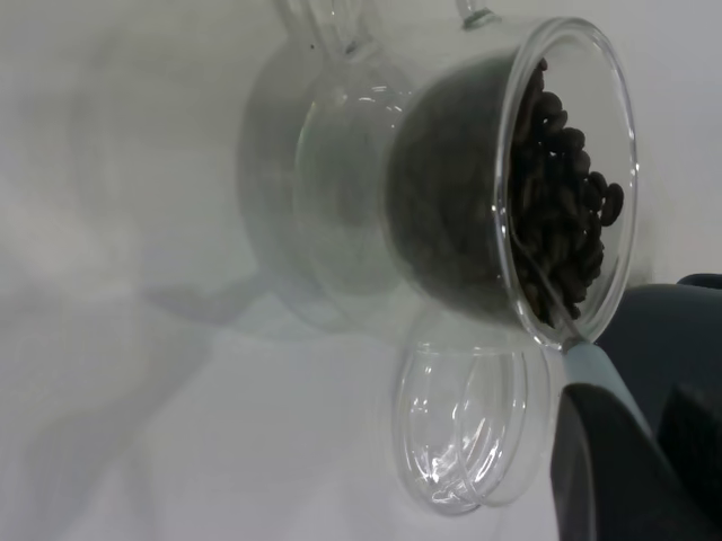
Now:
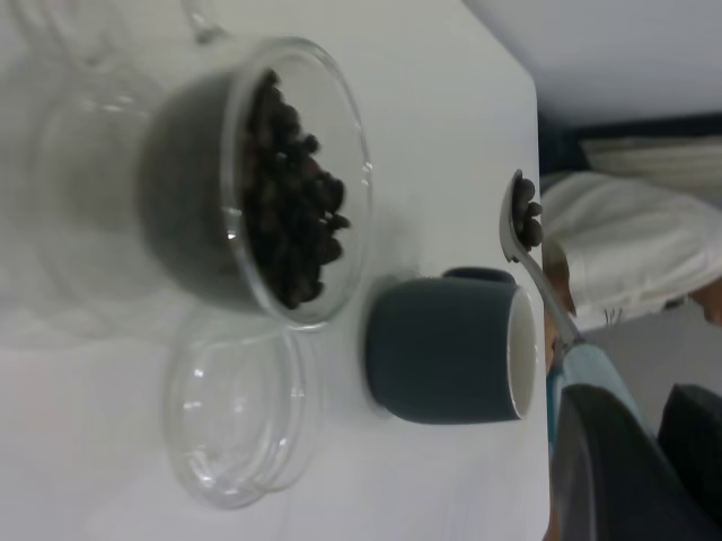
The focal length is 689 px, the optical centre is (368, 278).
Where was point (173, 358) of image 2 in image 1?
[401, 357]
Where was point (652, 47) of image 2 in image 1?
out of view
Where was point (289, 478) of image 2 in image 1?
[505, 492]
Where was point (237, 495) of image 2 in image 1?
[453, 503]
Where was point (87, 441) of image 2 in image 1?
[320, 434]
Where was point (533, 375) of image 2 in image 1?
out of view
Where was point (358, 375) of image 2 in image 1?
hidden
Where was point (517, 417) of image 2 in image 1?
out of view
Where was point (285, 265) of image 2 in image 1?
[540, 273]
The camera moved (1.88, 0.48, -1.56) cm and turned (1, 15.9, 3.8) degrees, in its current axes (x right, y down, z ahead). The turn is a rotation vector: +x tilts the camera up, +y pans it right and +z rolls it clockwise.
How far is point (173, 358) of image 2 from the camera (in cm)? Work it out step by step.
Match in image 1: (401, 357)
Lens distortion: small
With the camera's turn undone = (401, 357) rotated by (-1, -15.9, -3.8) degrees = (213, 375)
Disparity in x = 213 - 173 = 40 px
Pixels from centre = 213 - 368 = -155 px
Depth = (focal length * move right - pixels from centre * move ahead) / disparity = (689 * 1.88 - (-155) * (-1.56)) / 40 = (1295.32 - 241.8) / 40 = 1053.52 / 40 = 26.3 cm
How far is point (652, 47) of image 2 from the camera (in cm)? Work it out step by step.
Match in image 1: out of view, so can't triangulate
Estimated depth ≈ 83.8 cm
